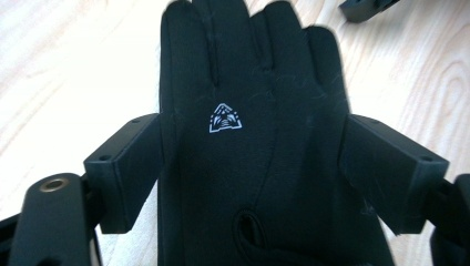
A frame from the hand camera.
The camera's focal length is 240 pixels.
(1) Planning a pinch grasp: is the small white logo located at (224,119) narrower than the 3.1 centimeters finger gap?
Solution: yep
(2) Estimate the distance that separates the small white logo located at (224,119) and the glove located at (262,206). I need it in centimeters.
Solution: 5.2 centimeters
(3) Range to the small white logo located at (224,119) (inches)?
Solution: 5.3 inches
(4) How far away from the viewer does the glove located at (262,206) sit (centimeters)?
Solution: 11.4 centimeters
